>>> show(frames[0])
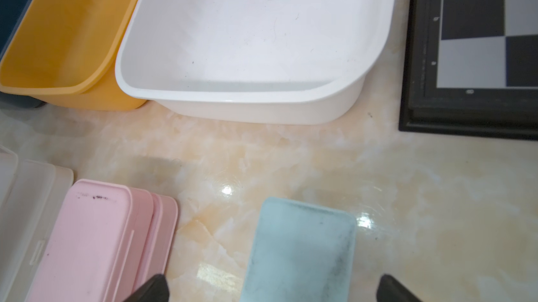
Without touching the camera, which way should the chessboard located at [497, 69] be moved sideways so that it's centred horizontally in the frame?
Left.
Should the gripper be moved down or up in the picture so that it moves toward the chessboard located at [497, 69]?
Up.
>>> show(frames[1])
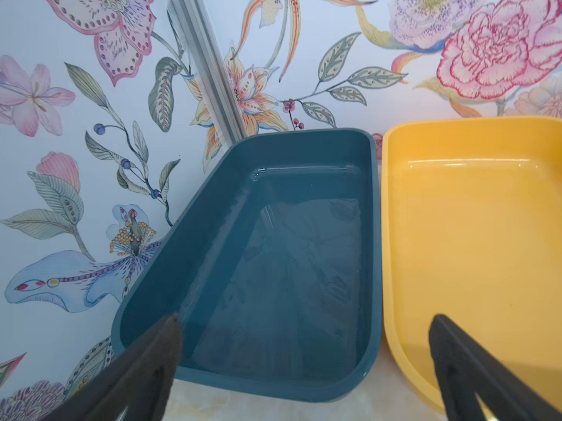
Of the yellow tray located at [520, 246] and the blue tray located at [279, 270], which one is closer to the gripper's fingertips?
The blue tray.
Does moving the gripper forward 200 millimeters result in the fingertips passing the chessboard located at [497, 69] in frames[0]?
Yes.
